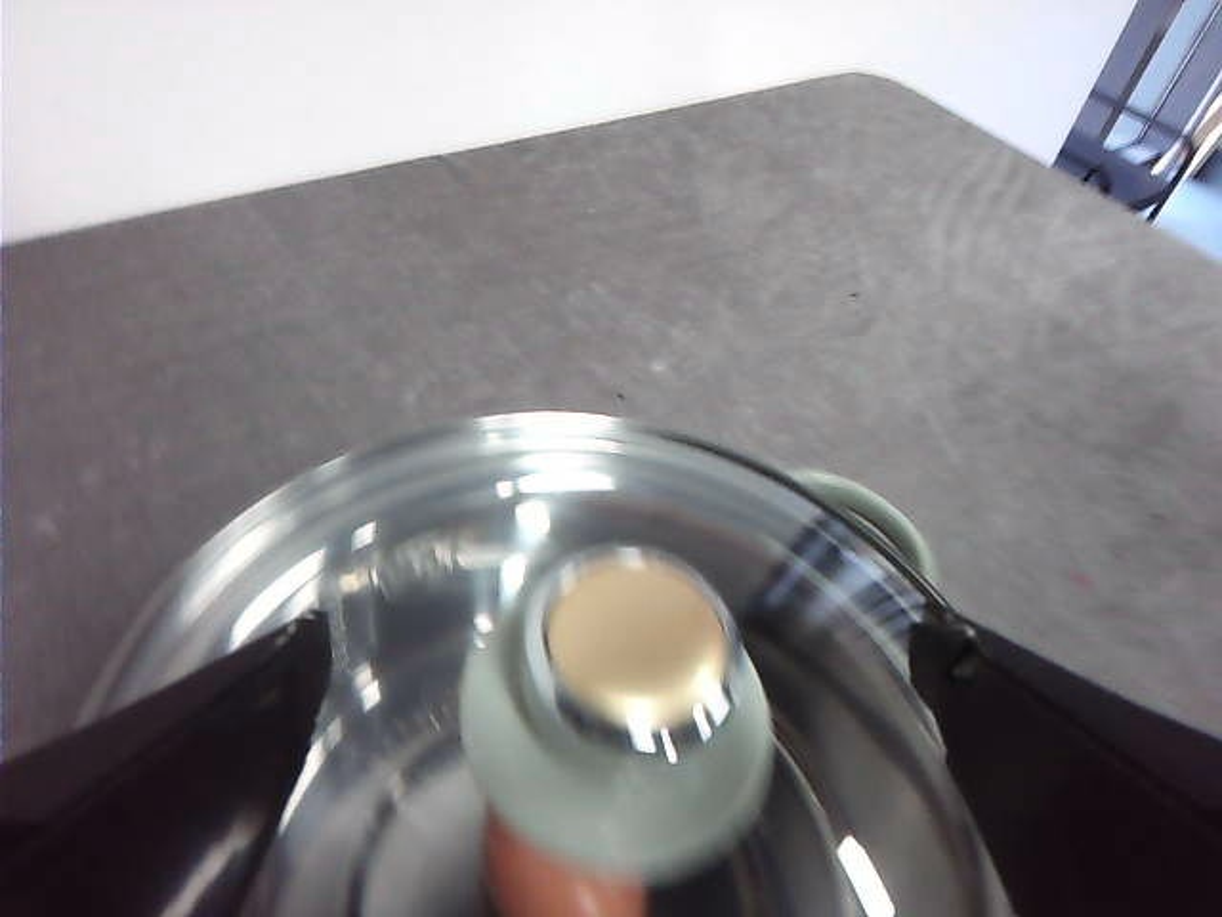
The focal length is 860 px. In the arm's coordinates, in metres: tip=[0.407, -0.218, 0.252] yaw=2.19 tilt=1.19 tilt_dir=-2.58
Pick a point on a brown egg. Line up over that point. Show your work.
Brown egg: at (531, 883)
Spot straight below the gripper: (581, 841)
Gap right in the image ≈ -0.007 m
Gap up in the image ≈ 0.022 m (measured parallel to the ground, though from here the point appears below the landing spot)
Image right, in the arm's axes = (cos(yaw), sin(yaw)) = (cos(2.19), sin(2.19)) = (-0.580, 0.814)
Image up, in the arm's axes = (-sin(yaw), cos(yaw)) = (-0.814, -0.580)
Move = gap right × image right + gap up × image up = -0.007 × (-0.580, 0.814) + 0.022 × (-0.814, -0.580) = (-0.014, -0.018) m
Goal = tip + move = (0.407, -0.218) + (-0.014, -0.018) = (0.393, -0.236) m
Length of the move = √((-0.014)² + (-0.018)²) = 0.023 m
Lined up before the move (within 0.02 m)? 0.023 ≥ 0.02, so no
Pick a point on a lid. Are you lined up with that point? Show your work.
Lid: at (434, 539)
Spot straight below the gripper: (581, 841)
Gap right in the image ≈ -0.046 m
Gap up in the image ≈ 0.102 m
Image right, in the arm's axes = (cos(yaw), sin(yaw)) = (cos(2.19), sin(2.19)) = (-0.580, 0.814)
Image up, in the arm's axes = (-sin(yaw), cos(yaw)) = (-0.814, -0.580)
Move = gap right × image right + gap up × image up = -0.046 × (-0.580, 0.814) + 0.102 × (-0.814, -0.580) = (-0.056, -0.097) m
Goal = tip + move = (0.407, -0.218) + (-0.056, -0.097) = (0.351, -0.315) m
Length of the move = √((-0.056)² + (-0.097)²) = 0.112 m
Lined up (within 0.02 m)? 0.112 ≥ 0.02, so no
